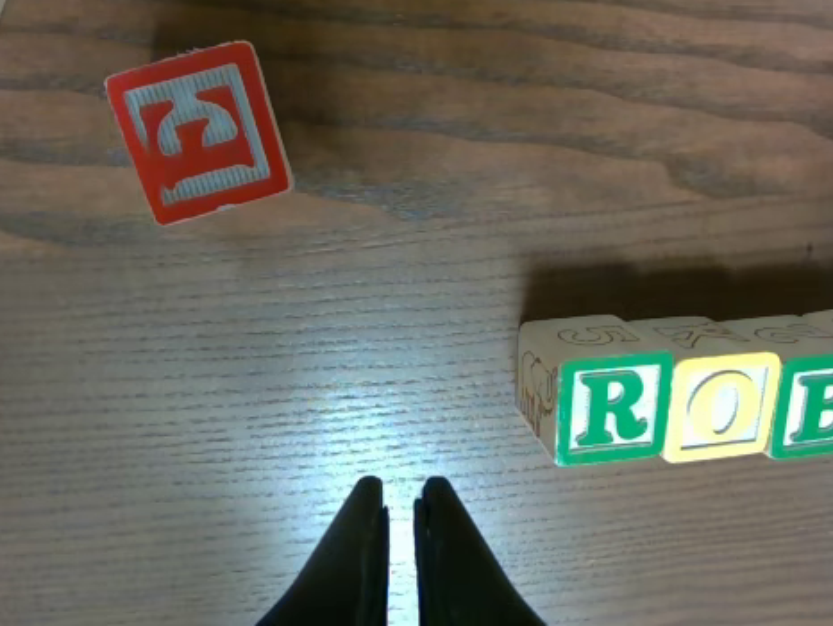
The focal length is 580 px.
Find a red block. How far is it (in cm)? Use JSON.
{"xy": [192, 109], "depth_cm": 11.2}
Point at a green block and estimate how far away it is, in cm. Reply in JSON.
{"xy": [828, 390], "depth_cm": 15.3}
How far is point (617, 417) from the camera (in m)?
0.145
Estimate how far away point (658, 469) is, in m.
0.189
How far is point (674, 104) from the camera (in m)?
0.156
